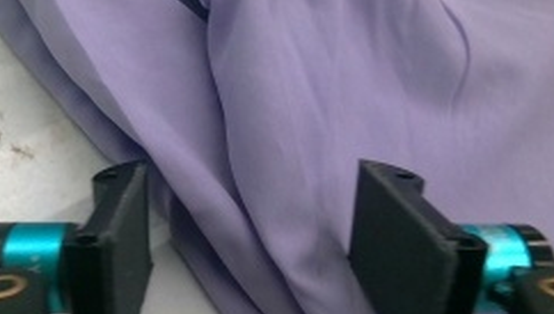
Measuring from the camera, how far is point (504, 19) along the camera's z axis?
167 millimetres

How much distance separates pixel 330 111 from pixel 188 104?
32 mm

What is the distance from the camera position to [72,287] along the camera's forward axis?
0.07 m

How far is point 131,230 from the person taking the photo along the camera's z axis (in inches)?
3.03

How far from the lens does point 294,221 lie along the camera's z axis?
0.09 meters

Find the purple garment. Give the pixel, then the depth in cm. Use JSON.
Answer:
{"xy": [365, 60], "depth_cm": 13.1}

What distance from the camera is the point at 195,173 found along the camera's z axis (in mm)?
94

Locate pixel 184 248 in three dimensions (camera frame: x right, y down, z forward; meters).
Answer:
(-0.018, 0.018, 0.094)

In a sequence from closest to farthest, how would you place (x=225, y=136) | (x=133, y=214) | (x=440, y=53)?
(x=133, y=214)
(x=225, y=136)
(x=440, y=53)

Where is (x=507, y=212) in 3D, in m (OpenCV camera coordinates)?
(0.055, 0.014, 0.128)

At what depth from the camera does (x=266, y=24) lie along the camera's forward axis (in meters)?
0.11

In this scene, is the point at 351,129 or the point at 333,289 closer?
the point at 333,289

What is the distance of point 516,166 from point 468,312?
0.07m

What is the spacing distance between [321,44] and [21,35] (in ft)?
0.25

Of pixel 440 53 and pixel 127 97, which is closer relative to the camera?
pixel 127 97

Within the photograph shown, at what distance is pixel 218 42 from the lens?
106 millimetres

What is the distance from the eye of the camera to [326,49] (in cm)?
12.4

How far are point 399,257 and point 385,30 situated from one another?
7.3 centimetres
